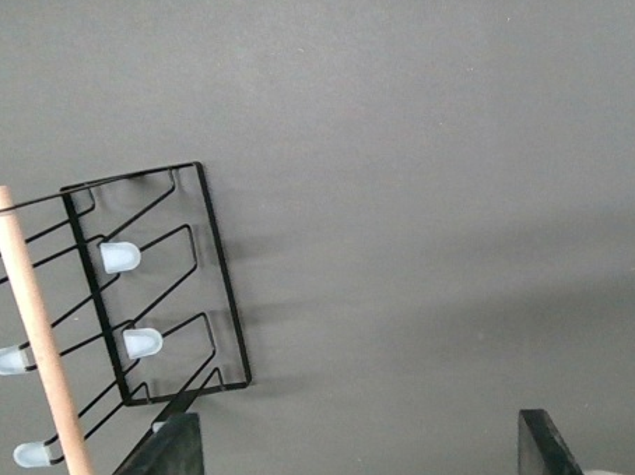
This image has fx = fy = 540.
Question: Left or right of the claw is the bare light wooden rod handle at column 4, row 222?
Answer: Left, judging by the image.

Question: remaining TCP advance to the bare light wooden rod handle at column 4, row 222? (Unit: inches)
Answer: Approx. 6.9 inches.

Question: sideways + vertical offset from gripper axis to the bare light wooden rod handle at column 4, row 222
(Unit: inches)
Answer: You'd move 9.2 inches left and 2.3 inches up.

